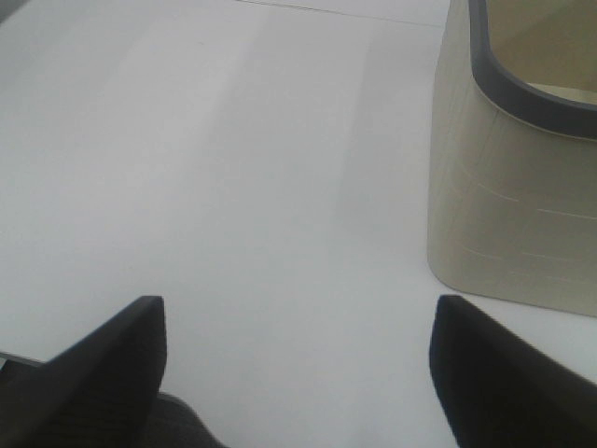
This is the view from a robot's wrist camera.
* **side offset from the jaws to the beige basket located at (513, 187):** right by 13.0 cm
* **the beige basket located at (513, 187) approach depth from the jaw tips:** 16.0 cm
